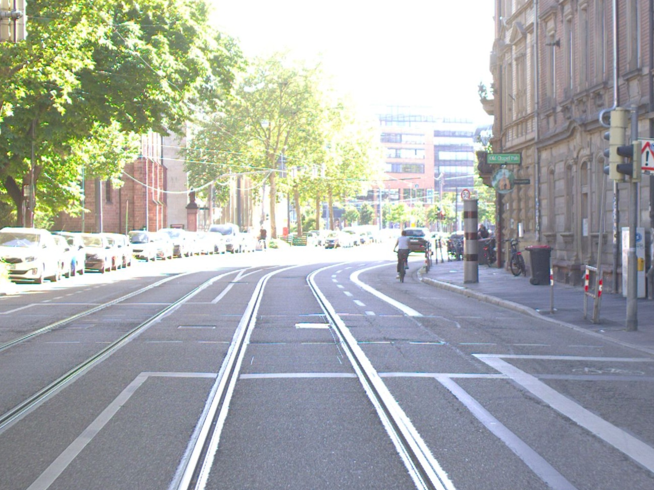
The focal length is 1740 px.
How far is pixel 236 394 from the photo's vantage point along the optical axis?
16.2 meters

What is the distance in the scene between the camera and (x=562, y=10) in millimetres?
48682

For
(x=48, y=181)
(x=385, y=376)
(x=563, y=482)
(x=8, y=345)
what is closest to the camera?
(x=563, y=482)

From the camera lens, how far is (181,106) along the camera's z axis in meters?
65.4

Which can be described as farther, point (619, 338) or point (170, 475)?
point (619, 338)

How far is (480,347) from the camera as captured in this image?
22.7m

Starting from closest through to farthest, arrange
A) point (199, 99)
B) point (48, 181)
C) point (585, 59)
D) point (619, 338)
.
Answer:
point (619, 338) → point (585, 59) → point (48, 181) → point (199, 99)

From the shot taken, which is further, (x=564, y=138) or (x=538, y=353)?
(x=564, y=138)

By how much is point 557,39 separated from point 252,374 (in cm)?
3440

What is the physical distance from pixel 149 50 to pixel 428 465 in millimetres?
52993

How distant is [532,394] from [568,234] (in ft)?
107

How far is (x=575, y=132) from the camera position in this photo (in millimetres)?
46024

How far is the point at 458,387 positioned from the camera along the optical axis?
1692 cm

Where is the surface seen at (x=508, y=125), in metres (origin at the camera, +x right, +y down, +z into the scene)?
(6.91, -4.55, 66.41)

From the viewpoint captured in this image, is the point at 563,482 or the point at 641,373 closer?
the point at 563,482

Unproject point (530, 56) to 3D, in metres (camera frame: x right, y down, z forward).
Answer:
(6.54, -6.01, 55.93)

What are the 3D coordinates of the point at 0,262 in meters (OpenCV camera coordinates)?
(-7.81, 0.42, 41.49)

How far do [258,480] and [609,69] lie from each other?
32846 mm

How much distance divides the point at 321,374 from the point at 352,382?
0.99 meters

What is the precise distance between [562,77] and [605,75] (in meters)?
7.37

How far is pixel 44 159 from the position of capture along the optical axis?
219ft

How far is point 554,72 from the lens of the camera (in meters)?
51.3

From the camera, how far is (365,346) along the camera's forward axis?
22726 millimetres
